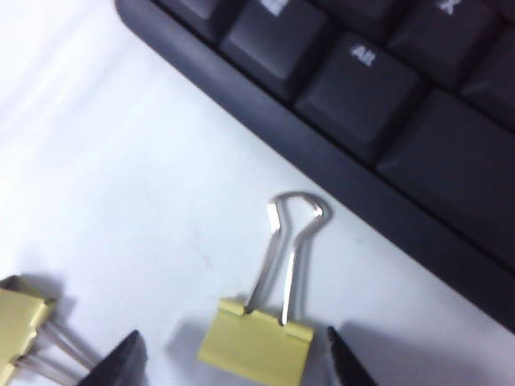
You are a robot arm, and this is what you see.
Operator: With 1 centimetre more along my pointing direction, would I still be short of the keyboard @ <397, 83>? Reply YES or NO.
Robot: YES
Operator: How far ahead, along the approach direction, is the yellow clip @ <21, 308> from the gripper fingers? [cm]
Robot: 0.9 centimetres
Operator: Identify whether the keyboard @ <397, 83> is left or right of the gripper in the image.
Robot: Right
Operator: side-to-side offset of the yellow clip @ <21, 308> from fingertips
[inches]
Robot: 2.3 inches to the left
